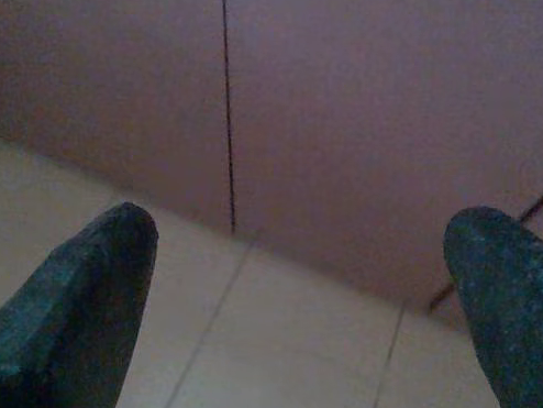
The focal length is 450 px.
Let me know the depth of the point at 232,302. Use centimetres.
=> Close to 78.2 cm.
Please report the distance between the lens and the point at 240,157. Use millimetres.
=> The camera is 600 mm from the point at 240,157.
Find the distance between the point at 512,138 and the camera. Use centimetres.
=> Estimated at 39.0 cm.
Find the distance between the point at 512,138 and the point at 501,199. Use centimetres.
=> Best guess: 8.8 cm.
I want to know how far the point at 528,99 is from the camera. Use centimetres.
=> Approximately 35.4 cm.
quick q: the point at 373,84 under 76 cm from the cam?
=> yes
